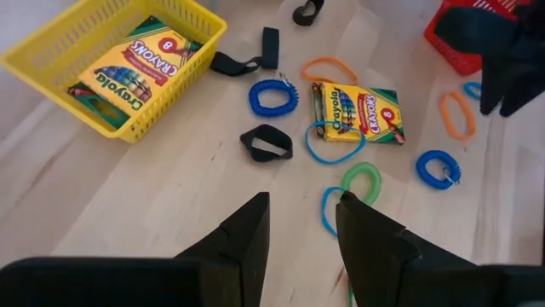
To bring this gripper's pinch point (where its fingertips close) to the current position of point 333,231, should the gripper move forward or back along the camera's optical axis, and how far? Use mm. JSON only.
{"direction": "forward", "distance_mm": 157}

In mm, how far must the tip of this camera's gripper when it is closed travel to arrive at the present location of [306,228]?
164

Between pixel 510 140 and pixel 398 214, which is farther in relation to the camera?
pixel 510 140

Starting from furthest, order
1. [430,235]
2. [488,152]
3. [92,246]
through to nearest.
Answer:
[488,152] > [430,235] > [92,246]

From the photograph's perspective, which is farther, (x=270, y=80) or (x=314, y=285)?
(x=270, y=80)

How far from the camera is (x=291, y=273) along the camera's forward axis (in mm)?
248

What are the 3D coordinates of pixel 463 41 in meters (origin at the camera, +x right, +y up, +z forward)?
(0.158, 0.096, 0.228)

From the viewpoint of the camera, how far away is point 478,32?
0.223 m

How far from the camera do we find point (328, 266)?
25.7 centimetres

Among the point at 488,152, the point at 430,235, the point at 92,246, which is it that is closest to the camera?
the point at 92,246

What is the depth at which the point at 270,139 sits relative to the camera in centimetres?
28.1

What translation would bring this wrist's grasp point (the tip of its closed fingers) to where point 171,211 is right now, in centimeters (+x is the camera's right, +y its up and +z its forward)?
(-10.2, -3.0, 13.5)

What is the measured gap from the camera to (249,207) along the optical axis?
0.293 feet

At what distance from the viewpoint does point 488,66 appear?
27.2 centimetres

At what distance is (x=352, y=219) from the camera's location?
8.6 centimetres

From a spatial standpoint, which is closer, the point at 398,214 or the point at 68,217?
the point at 68,217

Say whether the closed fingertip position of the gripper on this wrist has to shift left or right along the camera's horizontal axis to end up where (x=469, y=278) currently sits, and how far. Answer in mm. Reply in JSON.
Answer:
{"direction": "right", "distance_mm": 19}

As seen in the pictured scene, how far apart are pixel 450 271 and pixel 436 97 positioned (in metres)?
0.370

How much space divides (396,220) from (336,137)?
0.349ft

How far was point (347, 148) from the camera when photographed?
0.993ft

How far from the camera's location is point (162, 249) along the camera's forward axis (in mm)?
233

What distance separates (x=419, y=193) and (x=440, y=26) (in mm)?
168

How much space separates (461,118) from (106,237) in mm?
419

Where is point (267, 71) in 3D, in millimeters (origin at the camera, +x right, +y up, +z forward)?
(-8, 97, 314)

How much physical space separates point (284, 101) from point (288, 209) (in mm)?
119

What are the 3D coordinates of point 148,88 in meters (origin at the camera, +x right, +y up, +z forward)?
(-0.113, 0.061, 0.246)

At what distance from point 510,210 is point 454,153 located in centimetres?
9.1
